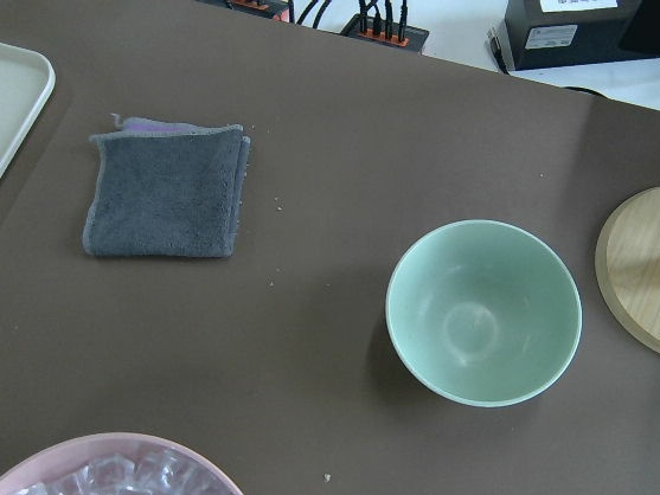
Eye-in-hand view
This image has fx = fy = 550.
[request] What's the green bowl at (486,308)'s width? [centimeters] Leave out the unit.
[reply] 13.3
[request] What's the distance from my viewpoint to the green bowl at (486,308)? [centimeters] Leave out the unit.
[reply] 42.6
